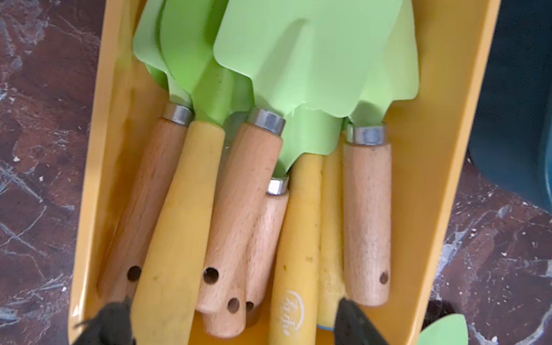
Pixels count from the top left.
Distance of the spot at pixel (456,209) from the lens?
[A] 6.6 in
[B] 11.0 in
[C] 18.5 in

B

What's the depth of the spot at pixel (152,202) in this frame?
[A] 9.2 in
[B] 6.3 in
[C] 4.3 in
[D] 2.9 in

B

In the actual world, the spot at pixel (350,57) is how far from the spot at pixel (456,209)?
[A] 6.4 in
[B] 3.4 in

A

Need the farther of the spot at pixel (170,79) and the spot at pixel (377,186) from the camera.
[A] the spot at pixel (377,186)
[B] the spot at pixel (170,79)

A

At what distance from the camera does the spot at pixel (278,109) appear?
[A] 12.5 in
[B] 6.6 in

B

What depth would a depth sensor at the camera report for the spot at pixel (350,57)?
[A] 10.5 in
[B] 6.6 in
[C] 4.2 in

B

